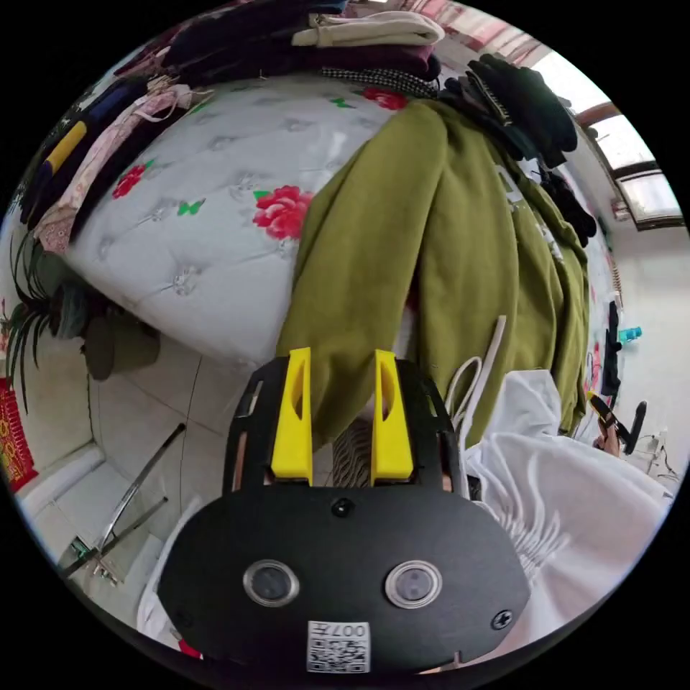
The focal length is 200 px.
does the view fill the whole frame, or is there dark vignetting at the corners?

No, it's a circular fisheye view with black corners.

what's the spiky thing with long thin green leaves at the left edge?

a potted plant

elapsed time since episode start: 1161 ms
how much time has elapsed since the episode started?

1161 ms have elapsed since the episode started.

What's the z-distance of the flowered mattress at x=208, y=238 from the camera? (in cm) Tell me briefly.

Its depth is about 16.1 cm.

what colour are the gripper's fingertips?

yellow

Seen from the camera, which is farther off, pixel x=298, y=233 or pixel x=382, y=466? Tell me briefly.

I think pixel x=298, y=233.

